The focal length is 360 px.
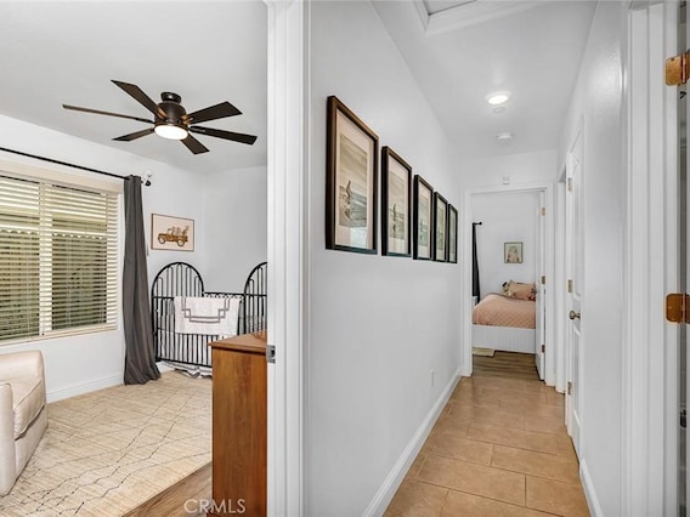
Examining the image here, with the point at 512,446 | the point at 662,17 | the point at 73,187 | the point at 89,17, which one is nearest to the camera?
the point at 662,17

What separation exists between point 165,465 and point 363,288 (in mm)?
1759

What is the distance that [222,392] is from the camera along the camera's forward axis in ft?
5.21

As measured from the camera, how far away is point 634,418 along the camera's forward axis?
3.80ft

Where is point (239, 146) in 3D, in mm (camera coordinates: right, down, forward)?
(-1168, -1254, 4072)

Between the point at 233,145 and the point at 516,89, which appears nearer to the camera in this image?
the point at 516,89

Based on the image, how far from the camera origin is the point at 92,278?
3.88 metres

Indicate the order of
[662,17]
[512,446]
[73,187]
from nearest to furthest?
[662,17] < [512,446] < [73,187]

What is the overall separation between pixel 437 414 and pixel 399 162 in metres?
2.08

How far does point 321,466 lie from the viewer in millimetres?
1307

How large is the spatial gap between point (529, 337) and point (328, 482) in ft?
14.8

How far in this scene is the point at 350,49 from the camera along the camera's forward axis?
5.04ft

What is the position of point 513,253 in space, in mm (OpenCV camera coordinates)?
(3387, -110, 7215)

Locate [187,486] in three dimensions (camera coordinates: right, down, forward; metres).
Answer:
(-0.88, 1.28, 2.06)

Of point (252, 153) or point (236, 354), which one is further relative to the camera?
point (252, 153)

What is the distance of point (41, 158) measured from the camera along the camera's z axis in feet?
11.1

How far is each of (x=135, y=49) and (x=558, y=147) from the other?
12.2 ft

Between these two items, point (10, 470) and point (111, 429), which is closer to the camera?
point (10, 470)

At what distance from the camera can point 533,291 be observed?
19.3 ft

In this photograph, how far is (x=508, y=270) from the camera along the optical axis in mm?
7333

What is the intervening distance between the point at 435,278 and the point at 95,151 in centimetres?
370

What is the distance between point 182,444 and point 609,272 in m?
2.76

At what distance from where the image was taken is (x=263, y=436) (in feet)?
4.94
